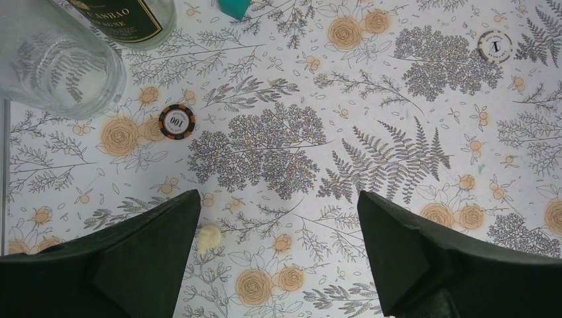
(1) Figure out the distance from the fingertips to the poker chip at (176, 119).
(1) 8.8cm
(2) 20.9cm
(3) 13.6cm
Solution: (2) 20.9cm
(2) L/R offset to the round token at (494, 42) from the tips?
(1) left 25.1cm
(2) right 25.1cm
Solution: (2) right 25.1cm
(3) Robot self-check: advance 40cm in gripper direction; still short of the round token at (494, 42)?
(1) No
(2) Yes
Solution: (1) No
